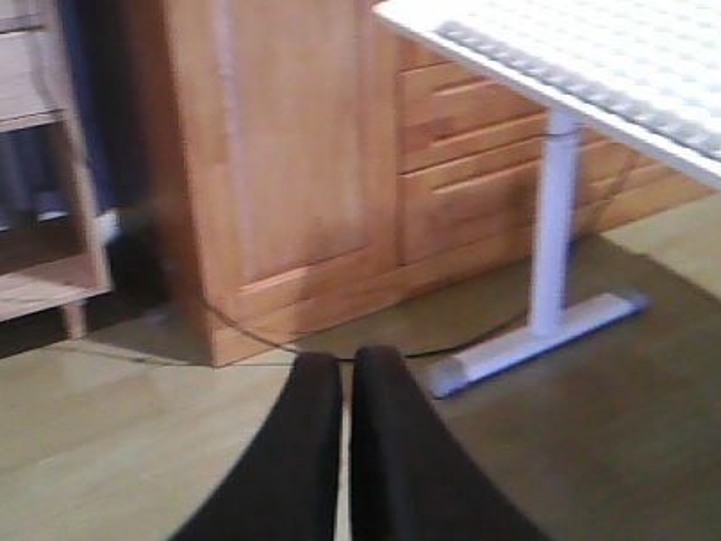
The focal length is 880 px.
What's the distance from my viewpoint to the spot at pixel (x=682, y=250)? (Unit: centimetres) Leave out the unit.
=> 183
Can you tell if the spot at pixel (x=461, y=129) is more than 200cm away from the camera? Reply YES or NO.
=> NO
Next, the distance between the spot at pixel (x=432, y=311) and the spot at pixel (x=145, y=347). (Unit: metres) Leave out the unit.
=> 0.53
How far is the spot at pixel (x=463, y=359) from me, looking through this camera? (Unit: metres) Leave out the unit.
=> 1.50
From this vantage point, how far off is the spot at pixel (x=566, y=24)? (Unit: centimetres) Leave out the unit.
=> 101
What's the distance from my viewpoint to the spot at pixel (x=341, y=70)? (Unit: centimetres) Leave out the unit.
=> 138
